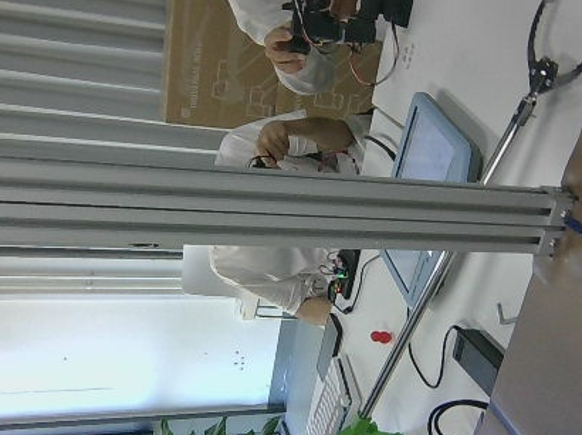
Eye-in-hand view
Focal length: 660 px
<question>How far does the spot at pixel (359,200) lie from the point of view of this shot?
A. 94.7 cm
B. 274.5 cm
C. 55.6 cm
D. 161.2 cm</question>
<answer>C.</answer>
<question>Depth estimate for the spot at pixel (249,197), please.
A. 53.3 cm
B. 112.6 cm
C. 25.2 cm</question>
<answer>A.</answer>
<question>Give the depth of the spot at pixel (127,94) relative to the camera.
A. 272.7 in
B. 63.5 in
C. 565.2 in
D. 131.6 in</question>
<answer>D.</answer>
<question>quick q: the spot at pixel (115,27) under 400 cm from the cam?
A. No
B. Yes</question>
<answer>B.</answer>
